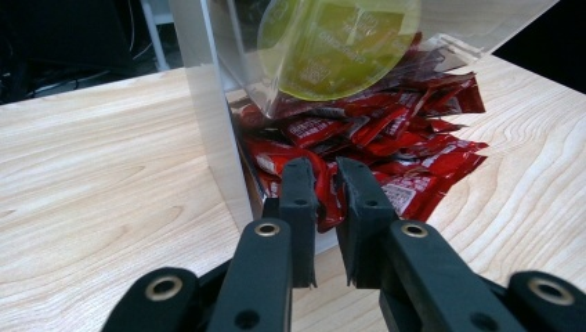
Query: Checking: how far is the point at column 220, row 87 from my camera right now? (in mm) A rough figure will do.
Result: Around 132 mm.
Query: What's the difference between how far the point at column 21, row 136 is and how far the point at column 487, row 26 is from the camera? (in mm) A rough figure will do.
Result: Depth difference is 179 mm.
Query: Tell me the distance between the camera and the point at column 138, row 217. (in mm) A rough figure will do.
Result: It's roughly 236 mm from the lens.
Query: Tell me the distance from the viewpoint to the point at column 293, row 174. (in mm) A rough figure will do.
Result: 94 mm or so.
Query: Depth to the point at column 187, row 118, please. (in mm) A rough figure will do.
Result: It's roughly 330 mm from the lens.
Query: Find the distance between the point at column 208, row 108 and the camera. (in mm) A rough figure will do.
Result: About 180 mm.
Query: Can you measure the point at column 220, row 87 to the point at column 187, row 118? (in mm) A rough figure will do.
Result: 216 mm or so.
